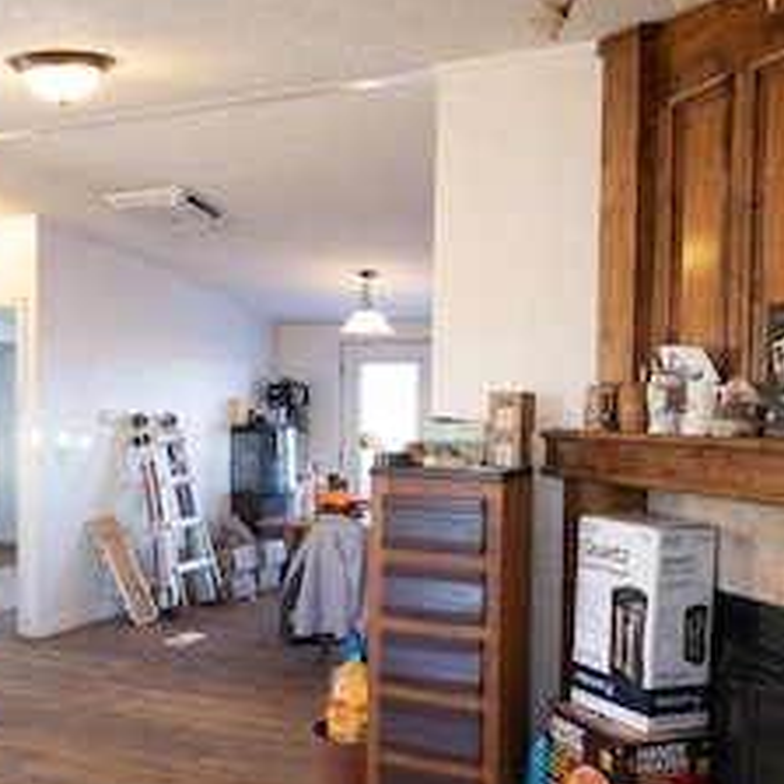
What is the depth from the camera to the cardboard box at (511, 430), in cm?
336.5
